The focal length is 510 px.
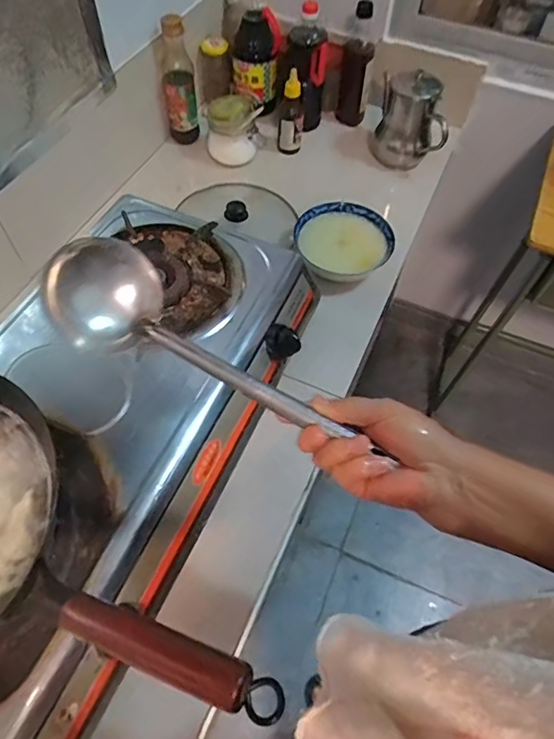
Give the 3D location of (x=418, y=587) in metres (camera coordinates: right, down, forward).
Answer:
(0.358, 0.550, 1.285)

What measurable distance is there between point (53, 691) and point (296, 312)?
0.559 meters

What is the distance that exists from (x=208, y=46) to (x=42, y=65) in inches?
16.72

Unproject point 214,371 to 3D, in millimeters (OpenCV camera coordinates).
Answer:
(-50, 2, 412)

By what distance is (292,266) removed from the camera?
0.775 m

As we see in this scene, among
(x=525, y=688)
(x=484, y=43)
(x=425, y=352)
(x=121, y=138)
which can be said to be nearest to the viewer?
(x=525, y=688)

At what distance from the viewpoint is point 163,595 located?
0.585 m

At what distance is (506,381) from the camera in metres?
1.539

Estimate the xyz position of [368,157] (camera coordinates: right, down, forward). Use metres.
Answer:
(0.193, -0.449, 1.077)

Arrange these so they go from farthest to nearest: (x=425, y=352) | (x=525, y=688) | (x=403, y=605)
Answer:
(x=425, y=352)
(x=403, y=605)
(x=525, y=688)

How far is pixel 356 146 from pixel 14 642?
103.5cm

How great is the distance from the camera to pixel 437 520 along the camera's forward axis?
391 millimetres

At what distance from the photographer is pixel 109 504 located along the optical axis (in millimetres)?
581

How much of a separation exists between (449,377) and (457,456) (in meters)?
1.256

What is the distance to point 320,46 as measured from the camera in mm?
962

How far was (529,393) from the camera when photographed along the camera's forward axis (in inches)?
60.05

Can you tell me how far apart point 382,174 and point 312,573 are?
38.14 inches

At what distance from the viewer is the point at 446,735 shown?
23.2 cm

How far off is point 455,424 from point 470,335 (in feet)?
0.939

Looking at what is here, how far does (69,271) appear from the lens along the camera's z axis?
0.372 metres

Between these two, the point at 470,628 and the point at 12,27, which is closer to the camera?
the point at 470,628

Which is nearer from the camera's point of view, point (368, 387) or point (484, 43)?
point (484, 43)

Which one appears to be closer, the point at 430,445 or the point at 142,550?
the point at 430,445
